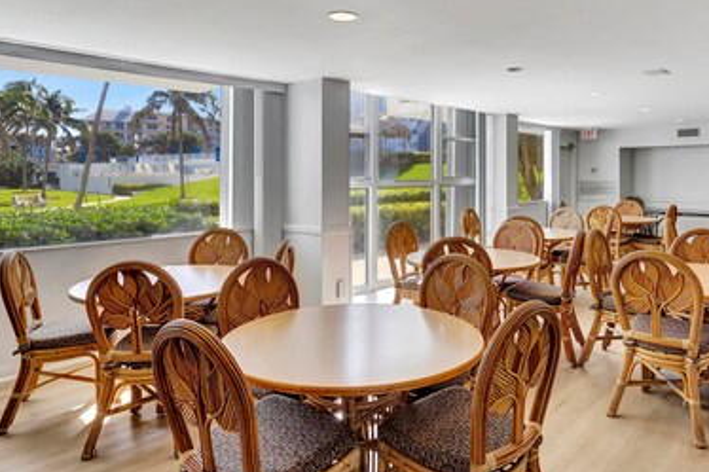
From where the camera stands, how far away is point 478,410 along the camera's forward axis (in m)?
1.58

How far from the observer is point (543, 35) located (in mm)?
3027

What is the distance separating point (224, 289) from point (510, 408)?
54.7 inches

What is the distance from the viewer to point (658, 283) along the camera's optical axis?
8.87 ft

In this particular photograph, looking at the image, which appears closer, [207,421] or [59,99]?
[207,421]

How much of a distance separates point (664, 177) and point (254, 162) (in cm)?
823

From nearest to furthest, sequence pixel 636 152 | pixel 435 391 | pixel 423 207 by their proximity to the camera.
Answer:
pixel 435 391, pixel 423 207, pixel 636 152

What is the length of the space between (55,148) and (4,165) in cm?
35

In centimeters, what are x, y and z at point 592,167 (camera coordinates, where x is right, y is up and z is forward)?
(483, 139, 1003)

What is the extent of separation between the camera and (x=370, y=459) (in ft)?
8.44

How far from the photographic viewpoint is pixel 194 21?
294cm

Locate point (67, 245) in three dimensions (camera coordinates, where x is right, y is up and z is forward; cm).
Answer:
(-213, -4, 424)

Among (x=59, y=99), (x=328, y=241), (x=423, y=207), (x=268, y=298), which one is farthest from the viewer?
(x=423, y=207)

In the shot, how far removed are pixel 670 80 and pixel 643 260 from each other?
273 cm

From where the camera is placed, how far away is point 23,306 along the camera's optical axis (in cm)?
312

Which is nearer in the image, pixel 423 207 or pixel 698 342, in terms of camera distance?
pixel 698 342

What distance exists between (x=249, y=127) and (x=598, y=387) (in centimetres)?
374

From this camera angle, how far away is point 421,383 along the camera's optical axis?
1702 mm

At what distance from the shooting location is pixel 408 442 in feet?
5.98

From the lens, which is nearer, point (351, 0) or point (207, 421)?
point (207, 421)

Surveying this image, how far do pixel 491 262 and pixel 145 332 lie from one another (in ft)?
7.34

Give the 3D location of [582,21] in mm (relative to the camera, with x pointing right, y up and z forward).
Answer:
(1302, 1217, 2724)

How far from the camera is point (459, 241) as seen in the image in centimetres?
362
